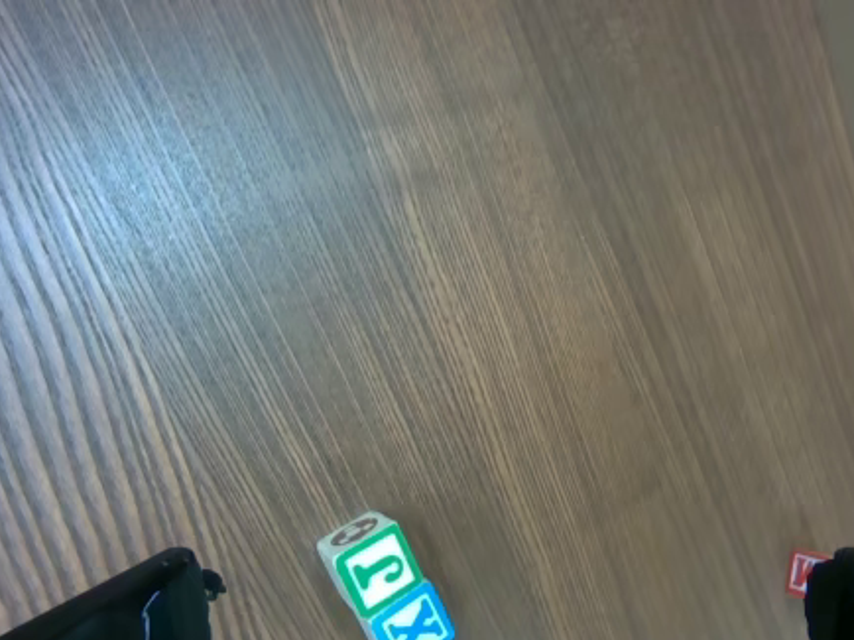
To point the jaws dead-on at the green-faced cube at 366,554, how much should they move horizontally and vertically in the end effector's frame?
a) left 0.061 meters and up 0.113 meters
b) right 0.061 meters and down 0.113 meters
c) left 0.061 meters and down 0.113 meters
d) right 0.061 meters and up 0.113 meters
c
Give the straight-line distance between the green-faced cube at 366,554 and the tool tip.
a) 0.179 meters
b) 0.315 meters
a
